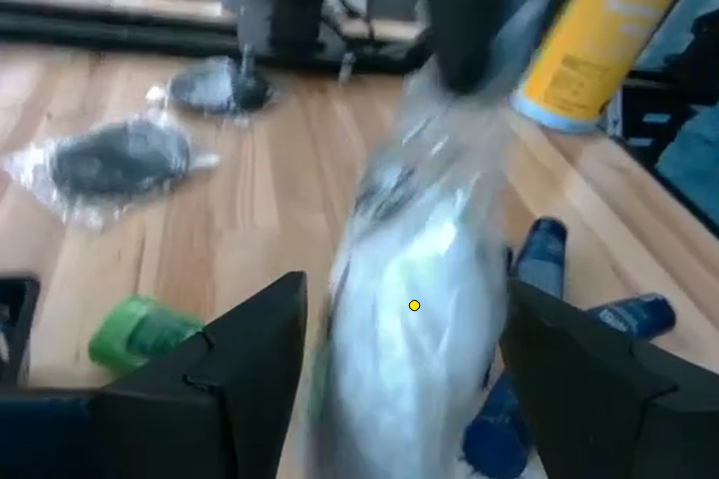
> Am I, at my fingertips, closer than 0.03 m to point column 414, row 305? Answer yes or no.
no
